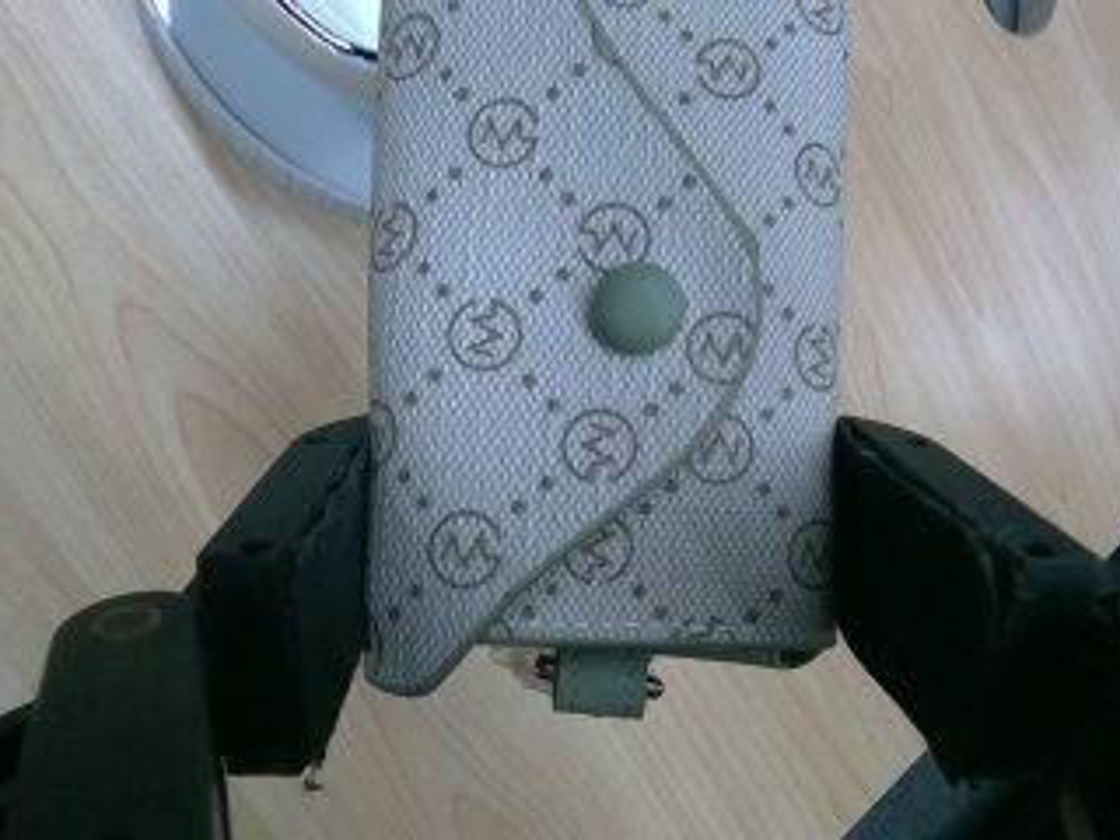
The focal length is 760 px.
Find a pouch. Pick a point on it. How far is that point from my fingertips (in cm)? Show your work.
Where the fingertips would meet: pixel (598, 463), depth ≈ 11.2 cm
Pouch: pixel (603, 330), depth ≈ 8.4 cm
Ahead = object depth - fingertip depth = 8.4 - 11.2 = -2.8 cm
Right of the fingertips ≈ -0.2 cm
Down from the fingertips ≈ -1.6 cm
Total distance = sqrt(ahead^2 + right^2 + down^2) = sqrt((-2.8)^2 + (-0.2)^2 + (-1.6)^2) = 3.2 cm
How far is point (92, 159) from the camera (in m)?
0.201
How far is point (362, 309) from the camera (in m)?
0.226
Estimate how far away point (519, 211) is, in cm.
8.5
